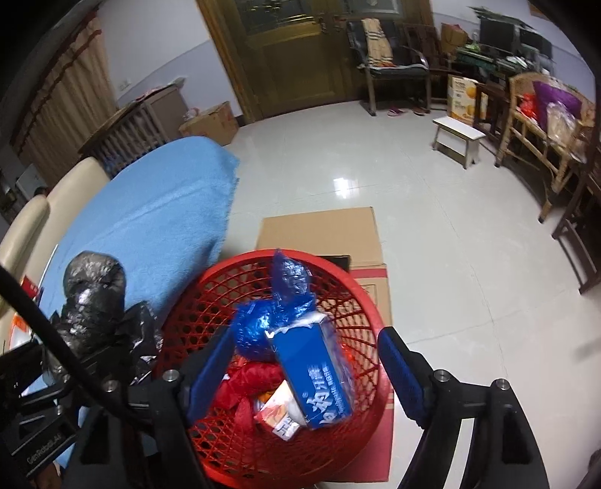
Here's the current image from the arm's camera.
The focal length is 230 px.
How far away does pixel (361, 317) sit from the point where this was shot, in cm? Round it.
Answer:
Approximately 19 centimeters.
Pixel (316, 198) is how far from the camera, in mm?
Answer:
Approximately 1184 millimeters.
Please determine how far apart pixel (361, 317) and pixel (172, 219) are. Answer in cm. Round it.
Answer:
Approximately 25 centimeters.
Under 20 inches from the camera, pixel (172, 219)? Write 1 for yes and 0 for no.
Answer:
1
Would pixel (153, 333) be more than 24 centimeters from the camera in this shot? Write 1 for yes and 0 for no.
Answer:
0
